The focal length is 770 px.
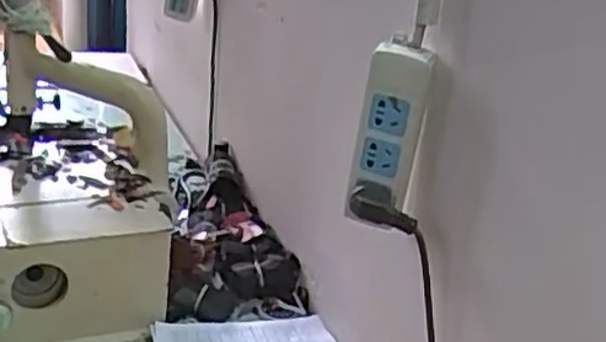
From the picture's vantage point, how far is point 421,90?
651 mm

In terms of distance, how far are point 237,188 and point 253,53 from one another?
21.0 centimetres

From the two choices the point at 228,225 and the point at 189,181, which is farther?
the point at 189,181

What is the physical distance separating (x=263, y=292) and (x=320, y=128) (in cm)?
34.3

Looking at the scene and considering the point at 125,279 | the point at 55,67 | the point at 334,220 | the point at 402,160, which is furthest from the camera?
the point at 334,220

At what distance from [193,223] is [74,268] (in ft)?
1.067

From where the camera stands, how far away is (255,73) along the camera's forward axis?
4.001ft

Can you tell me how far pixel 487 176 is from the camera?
648 millimetres

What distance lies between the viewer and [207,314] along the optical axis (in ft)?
3.007

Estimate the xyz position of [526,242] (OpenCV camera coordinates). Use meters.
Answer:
(0.174, 0.056, 0.623)

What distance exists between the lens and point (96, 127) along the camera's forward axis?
1.036m

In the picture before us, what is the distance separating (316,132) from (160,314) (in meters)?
0.473

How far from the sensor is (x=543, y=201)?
24.17 inches

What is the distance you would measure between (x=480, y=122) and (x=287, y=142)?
2.267 feet

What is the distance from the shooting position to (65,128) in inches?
39.68

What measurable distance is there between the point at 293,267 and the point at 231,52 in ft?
1.291

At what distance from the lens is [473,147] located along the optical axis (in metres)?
0.653

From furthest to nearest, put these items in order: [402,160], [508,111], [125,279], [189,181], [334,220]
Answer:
[334,220] → [189,181] → [125,279] → [402,160] → [508,111]

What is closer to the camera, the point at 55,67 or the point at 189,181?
the point at 55,67

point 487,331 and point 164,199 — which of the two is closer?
point 487,331

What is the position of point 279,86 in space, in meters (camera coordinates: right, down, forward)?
(-0.036, -0.130, 1.195)

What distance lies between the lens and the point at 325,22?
984 millimetres

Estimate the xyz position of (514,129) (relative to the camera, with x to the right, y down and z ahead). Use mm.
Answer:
(163, -32, 612)
